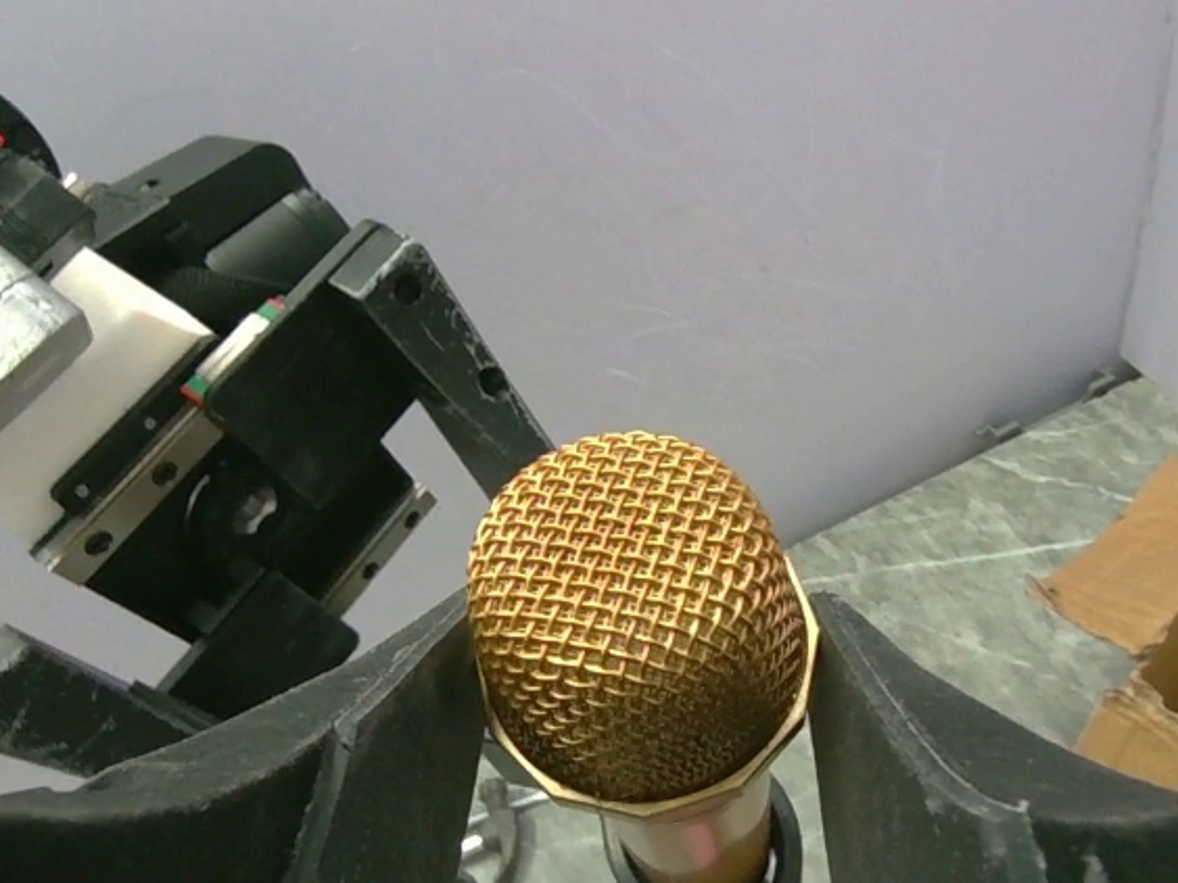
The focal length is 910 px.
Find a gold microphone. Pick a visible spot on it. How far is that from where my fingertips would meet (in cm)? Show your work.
Where the fingertips would meet: pixel (647, 610), depth ≈ 14.9 cm
Gold microphone: pixel (644, 635), depth ≈ 11.6 cm
Forward = object depth - fingertip depth = 11.6 - 14.9 = -3.3 cm
Right of the fingertips ≈ 0.1 cm
Down from the fingertips ≈ -0.1 cm
Total distance = sqrt(forward^2 + right^2 + down^2) = sqrt((-3.3)^2 + 0.1^2 + (-0.1)^2) = 3.3 cm
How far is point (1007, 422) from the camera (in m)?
0.697
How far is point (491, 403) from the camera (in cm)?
23.5
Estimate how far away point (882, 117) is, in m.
0.496
